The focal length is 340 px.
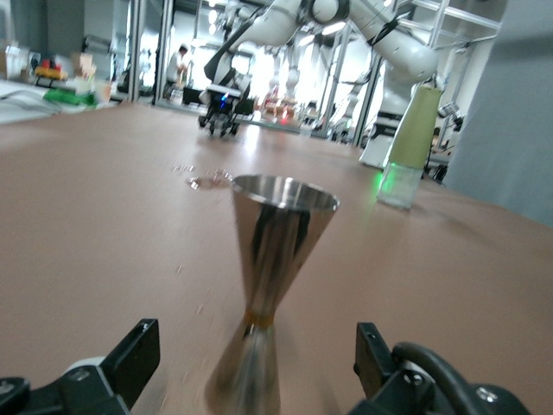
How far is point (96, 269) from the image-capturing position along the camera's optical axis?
0.873 feet

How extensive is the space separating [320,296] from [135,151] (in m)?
0.538

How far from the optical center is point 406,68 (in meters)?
0.992

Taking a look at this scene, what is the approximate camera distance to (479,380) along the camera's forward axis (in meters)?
0.233

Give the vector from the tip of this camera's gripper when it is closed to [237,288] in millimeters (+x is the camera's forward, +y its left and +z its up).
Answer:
(119, 25, -3)

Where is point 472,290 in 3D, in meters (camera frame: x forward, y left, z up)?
(0.372, -0.216, -0.088)

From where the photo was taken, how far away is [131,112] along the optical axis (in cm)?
125.5

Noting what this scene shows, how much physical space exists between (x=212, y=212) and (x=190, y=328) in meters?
0.230

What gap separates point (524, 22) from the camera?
1.576 metres

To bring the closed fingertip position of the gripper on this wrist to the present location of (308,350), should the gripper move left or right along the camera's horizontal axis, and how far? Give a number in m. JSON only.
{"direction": "right", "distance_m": 0.030}

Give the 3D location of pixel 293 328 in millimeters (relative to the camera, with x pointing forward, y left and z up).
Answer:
(247, -11, -87)

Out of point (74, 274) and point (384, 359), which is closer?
point (384, 359)

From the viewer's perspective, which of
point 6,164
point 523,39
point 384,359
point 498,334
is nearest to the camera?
point 384,359

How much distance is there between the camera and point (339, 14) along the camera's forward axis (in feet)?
3.245

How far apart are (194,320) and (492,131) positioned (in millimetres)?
1914

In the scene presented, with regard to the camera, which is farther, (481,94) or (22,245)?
(481,94)

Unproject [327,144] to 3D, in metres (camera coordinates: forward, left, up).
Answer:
(1.576, -0.226, 0.312)

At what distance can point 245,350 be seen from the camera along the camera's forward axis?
0.170 metres

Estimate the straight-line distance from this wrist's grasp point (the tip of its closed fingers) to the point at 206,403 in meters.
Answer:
0.048

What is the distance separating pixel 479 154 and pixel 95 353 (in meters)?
1.992

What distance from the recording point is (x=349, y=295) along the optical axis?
1.018 feet

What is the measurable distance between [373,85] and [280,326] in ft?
5.671

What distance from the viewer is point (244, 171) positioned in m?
0.706

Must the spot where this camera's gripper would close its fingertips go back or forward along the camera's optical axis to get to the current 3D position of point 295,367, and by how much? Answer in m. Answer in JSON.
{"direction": "forward", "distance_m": 0.047}

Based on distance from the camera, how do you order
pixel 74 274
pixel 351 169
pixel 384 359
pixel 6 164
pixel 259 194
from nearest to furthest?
pixel 384 359
pixel 259 194
pixel 74 274
pixel 6 164
pixel 351 169

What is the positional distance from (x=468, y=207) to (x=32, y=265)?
0.882 metres

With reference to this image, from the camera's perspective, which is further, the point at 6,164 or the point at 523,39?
the point at 523,39
